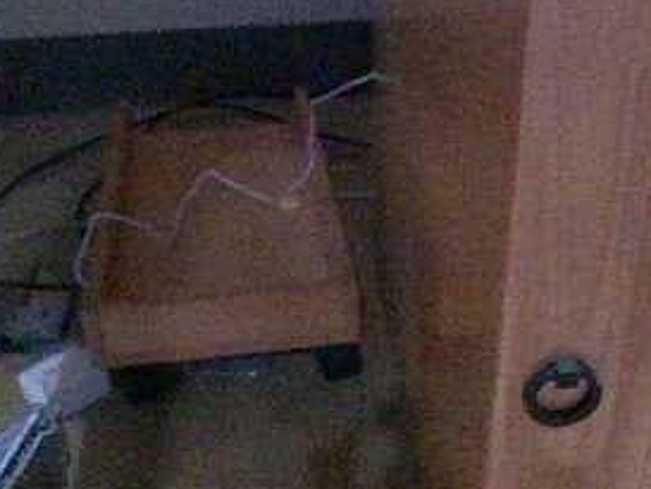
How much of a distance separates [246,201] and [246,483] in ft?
1.382

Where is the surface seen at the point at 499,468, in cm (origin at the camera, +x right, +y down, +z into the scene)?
(9.4, 12.1, 51.2)

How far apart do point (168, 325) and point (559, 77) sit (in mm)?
625

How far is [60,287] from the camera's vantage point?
47.73 inches

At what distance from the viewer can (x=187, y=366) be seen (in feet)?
3.303

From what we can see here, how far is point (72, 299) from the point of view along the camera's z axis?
3.912 ft

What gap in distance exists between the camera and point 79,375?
3.363ft

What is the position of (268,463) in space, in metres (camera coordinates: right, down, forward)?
(-0.053, 0.206, 0.900)

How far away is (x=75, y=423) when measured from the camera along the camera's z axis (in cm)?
96.5

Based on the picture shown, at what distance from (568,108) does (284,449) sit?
0.597 metres

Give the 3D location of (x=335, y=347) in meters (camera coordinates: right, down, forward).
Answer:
(0.010, 0.105, 0.979)

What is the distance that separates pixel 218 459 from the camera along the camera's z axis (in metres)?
0.914

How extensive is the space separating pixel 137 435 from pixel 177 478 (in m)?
0.077

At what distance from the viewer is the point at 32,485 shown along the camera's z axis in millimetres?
92

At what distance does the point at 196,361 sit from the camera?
1.004m

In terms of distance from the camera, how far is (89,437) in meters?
0.950
